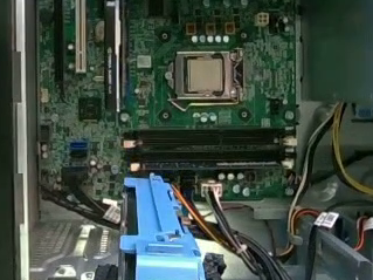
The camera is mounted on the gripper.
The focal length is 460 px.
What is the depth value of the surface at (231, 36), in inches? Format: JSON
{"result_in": 17.3}

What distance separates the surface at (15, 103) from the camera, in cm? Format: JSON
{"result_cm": 27.5}

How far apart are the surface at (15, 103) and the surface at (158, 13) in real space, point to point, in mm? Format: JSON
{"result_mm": 197}

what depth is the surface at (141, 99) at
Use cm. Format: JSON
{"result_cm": 43.5}

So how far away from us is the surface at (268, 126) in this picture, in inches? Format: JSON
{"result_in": 17.8}

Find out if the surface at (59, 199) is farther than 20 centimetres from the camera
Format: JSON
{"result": true}

